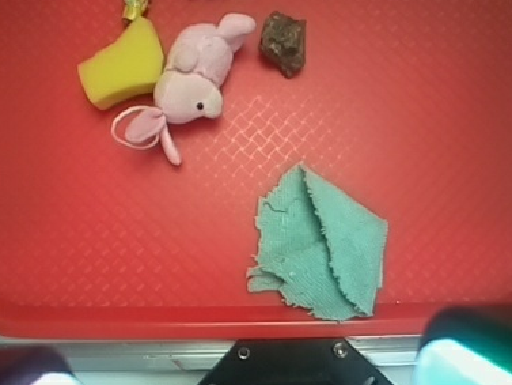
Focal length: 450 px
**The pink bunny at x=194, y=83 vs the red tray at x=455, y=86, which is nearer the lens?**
the pink bunny

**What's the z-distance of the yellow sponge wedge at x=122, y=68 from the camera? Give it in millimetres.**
270 mm

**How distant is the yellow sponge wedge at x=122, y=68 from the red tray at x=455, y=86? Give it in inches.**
8.7 in

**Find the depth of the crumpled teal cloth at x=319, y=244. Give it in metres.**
0.281 m

